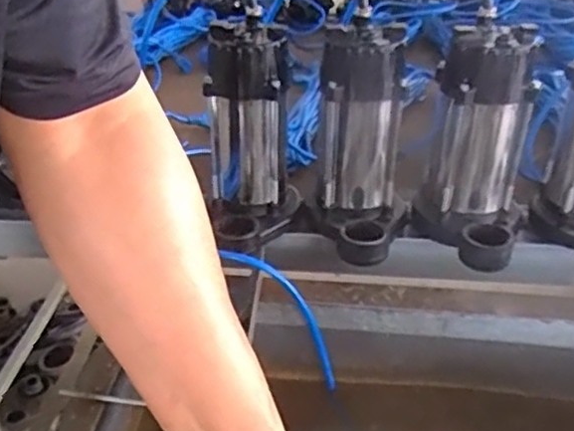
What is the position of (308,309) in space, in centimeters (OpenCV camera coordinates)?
(2.2, 9.7, 68.3)

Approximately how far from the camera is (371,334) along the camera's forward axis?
70.4 centimetres

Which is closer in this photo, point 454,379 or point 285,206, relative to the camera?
point 454,379

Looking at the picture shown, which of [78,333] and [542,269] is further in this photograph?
[78,333]

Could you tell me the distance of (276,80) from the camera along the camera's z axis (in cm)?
71.5

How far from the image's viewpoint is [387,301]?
0.701 m

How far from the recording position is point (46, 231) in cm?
38.9

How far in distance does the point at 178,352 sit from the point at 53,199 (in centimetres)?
11.7

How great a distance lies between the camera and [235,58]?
705 millimetres

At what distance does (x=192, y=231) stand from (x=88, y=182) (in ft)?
0.230

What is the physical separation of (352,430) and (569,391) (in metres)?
0.232

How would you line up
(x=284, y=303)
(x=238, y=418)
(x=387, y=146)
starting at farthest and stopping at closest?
(x=387, y=146) → (x=284, y=303) → (x=238, y=418)

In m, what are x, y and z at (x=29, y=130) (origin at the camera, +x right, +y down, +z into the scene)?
(-0.148, -0.049, 0.372)

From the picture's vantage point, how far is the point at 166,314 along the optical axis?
0.381 m

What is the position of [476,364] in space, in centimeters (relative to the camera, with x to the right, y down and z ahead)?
(20.1, 16.0, 71.2)

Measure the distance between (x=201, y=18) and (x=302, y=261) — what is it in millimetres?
901

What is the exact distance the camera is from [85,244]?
1.247ft

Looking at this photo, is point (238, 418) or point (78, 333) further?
point (78, 333)

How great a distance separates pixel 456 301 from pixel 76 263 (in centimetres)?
44.8

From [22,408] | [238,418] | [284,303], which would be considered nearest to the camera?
[238,418]

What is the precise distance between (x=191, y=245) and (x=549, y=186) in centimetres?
58.8

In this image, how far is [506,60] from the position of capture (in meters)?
0.699

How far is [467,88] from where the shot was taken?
2.329ft
